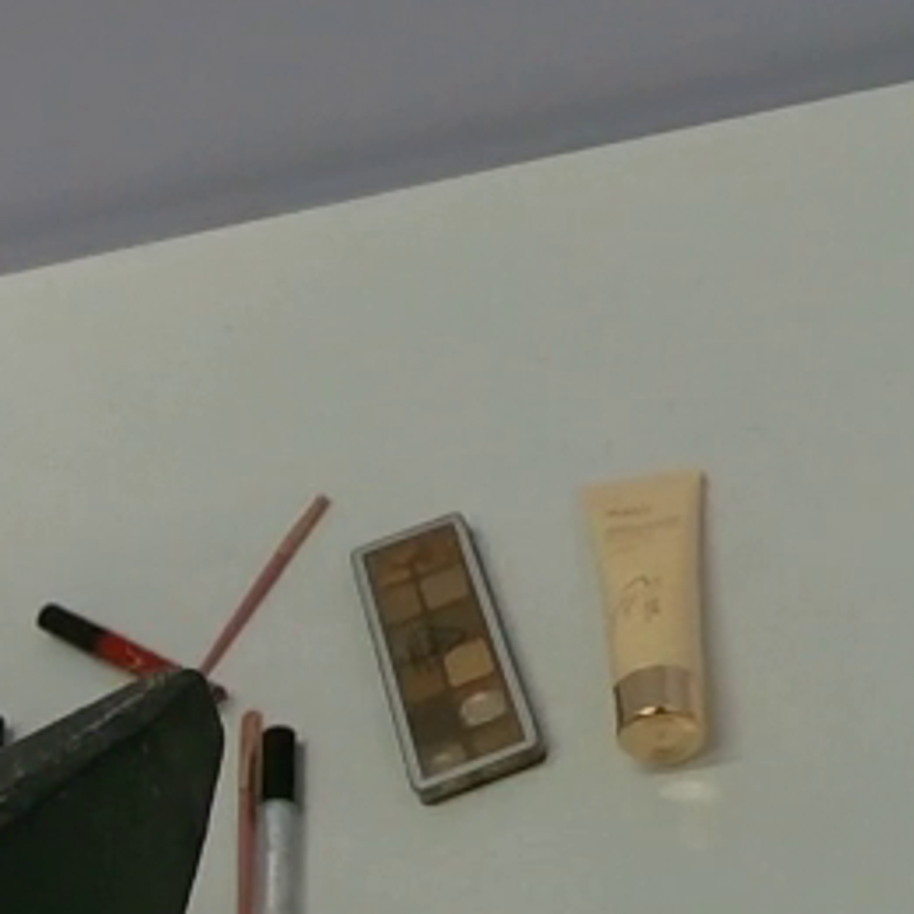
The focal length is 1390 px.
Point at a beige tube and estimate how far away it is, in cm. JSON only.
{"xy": [642, 520], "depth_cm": 57.1}
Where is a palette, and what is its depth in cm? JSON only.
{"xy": [464, 719], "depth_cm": 53.3}
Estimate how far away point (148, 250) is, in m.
0.778
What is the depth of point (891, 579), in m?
0.549
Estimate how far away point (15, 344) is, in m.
0.743
